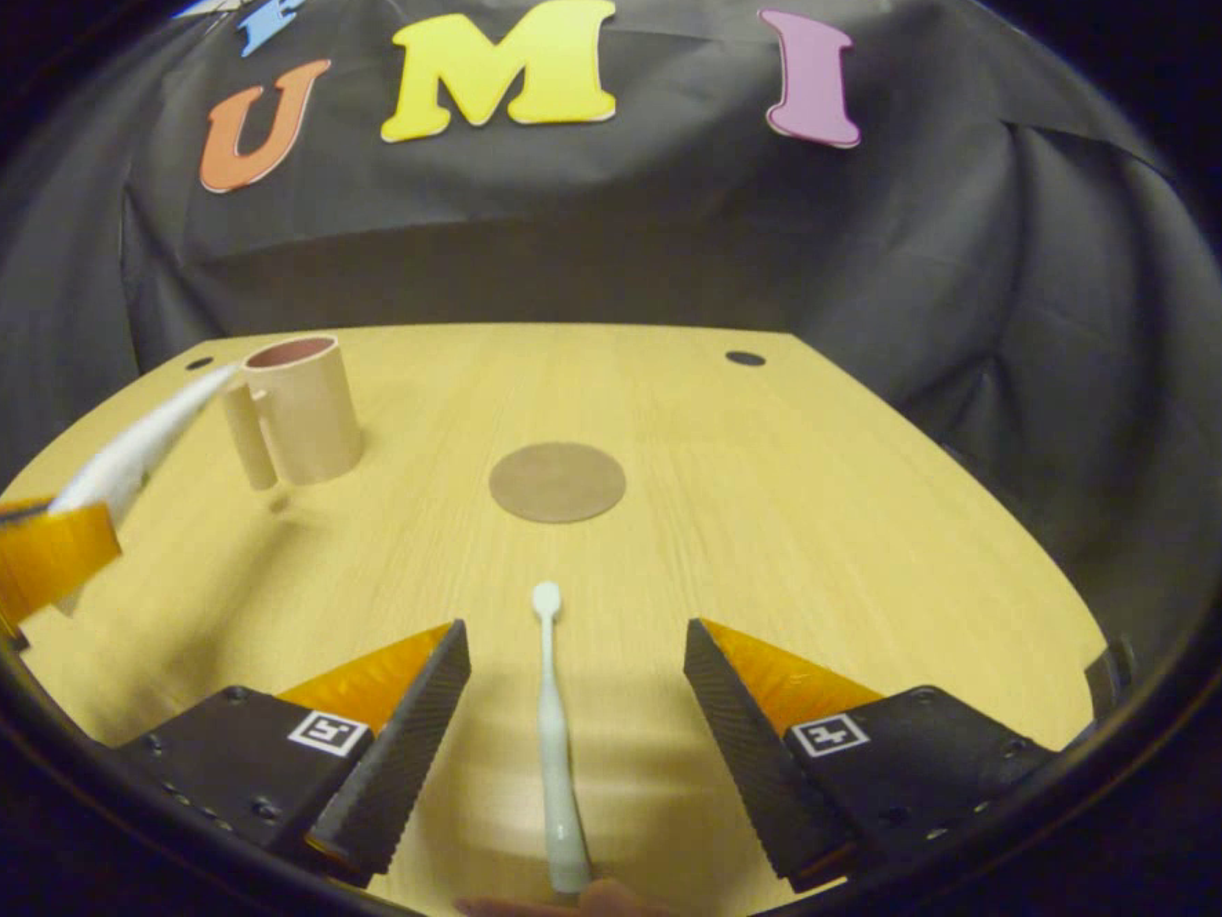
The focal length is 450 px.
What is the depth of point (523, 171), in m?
0.518
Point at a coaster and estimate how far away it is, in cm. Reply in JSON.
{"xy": [559, 477], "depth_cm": 27.5}
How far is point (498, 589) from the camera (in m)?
0.190
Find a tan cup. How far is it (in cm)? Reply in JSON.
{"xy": [288, 404], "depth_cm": 21.7}
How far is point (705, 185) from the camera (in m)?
0.508
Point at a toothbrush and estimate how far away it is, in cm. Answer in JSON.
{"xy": [553, 721], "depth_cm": 12.5}
